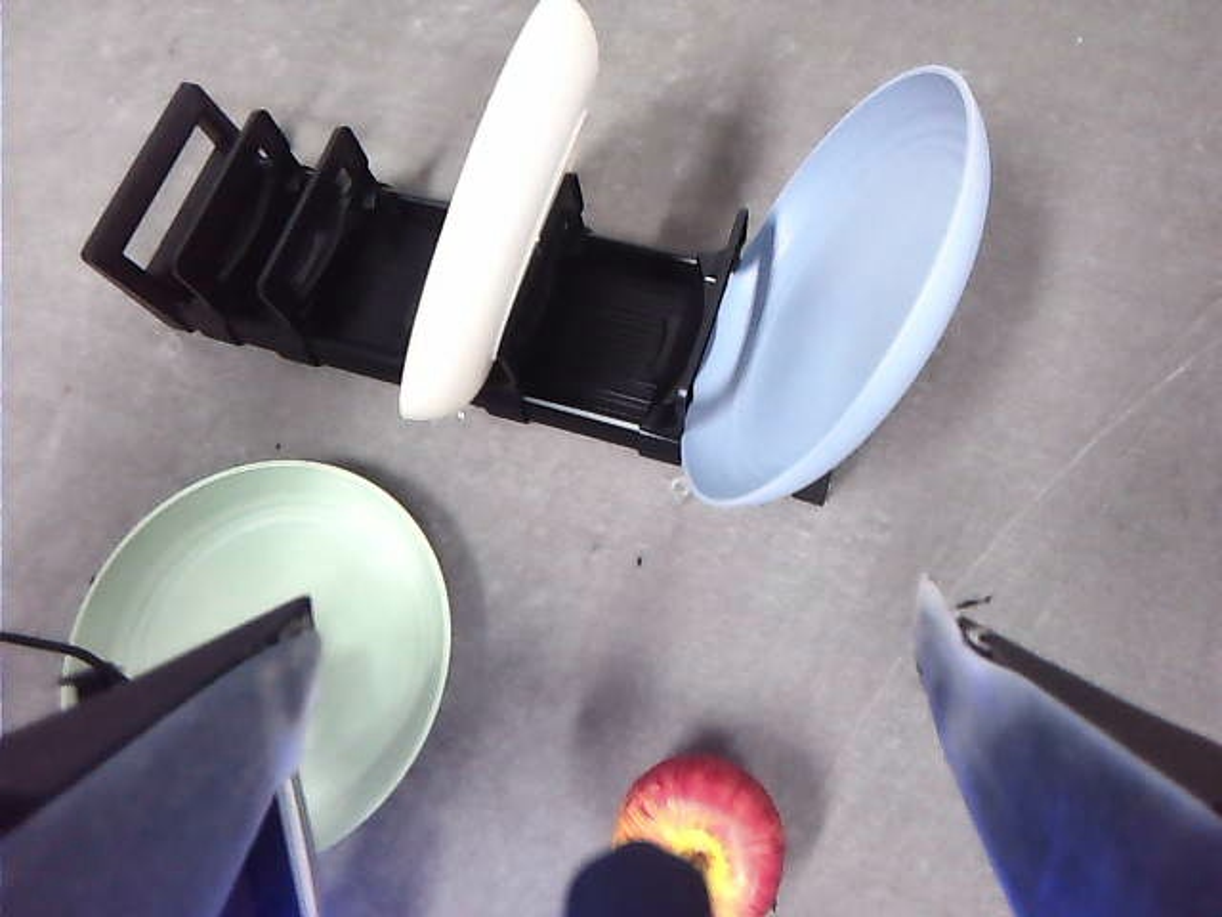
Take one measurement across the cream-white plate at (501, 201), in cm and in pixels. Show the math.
Physical size ≈ 3.5 cm
Opposite edges: (452, 195), (541, 229)
Size in the image = sqrt((541 - 452)^2 + (229 - 195)^2) = 95 px
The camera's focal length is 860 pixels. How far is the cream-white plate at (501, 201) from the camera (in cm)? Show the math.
Depth = focal length * physical size / size in the image = 860 * 3.5 / 95 = 31.7 cm
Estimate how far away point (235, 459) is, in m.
0.486
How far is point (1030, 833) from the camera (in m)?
0.099
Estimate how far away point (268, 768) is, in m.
0.107
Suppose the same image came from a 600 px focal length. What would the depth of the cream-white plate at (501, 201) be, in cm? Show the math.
Depth = focal length * physical size / size in the image = 600 * 3.5 / 95 = 22.1 cm
